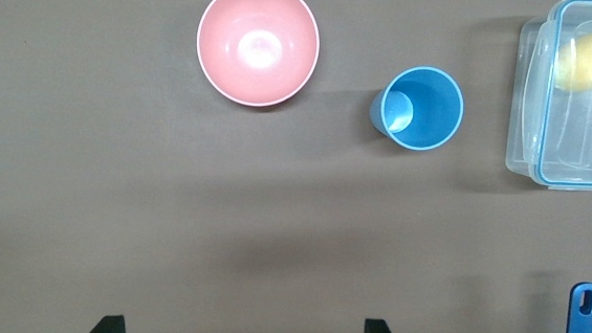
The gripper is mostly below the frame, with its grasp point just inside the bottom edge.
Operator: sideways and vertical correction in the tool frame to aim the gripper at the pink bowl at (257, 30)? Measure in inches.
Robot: 0.3 in to the left / 7.8 in up
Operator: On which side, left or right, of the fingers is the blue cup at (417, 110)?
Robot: right
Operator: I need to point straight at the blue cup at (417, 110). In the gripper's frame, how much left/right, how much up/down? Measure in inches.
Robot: 7.4 in to the right / 4.1 in up
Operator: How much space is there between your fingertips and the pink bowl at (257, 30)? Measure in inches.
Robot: 15.6 in
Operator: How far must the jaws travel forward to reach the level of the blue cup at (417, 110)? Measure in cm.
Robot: 34.3 cm
